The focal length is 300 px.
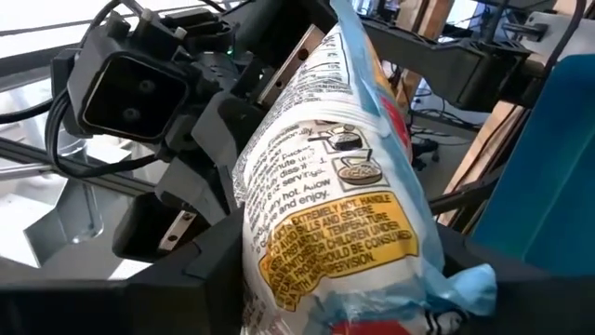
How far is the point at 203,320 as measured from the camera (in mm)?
57

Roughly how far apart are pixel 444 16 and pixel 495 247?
3.952 feet

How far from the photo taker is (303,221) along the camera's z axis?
0.066 meters

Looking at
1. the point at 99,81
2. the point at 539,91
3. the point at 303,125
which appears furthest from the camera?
the point at 539,91

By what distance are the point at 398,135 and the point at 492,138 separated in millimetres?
566

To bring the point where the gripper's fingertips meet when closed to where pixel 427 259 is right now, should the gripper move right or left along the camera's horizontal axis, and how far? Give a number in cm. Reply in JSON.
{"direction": "right", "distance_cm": 1.7}

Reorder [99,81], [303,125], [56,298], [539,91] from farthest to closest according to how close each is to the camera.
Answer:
[539,91] > [99,81] > [303,125] > [56,298]

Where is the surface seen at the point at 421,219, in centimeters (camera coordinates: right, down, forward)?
(2.8, 1.2, 6.6)

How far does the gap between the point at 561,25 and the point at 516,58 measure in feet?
0.514

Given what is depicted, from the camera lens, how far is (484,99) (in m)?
0.374

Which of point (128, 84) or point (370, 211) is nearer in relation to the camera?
point (370, 211)

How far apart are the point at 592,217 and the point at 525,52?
0.196m

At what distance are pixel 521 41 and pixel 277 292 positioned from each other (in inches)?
24.63

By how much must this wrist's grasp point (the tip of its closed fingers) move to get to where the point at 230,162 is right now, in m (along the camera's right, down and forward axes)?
(-0.041, -0.020, 0.032)

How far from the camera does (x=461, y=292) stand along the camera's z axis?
0.197 ft

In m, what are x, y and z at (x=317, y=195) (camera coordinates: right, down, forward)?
(0.005, 0.007, 0.068)

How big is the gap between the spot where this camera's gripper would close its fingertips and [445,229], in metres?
0.040

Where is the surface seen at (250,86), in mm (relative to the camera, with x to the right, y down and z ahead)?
(-24, -42, 161)

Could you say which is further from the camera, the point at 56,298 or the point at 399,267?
the point at 399,267

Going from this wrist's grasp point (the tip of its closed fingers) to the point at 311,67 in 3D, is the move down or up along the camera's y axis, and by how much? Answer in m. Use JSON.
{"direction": "up", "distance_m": 0.050}

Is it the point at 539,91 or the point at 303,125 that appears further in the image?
the point at 539,91

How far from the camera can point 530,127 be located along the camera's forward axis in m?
0.360

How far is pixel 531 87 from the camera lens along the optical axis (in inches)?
14.43

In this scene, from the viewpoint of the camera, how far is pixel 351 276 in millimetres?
60

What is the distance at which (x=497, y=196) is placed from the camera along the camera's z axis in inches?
15.05

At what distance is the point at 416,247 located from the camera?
6.2 centimetres
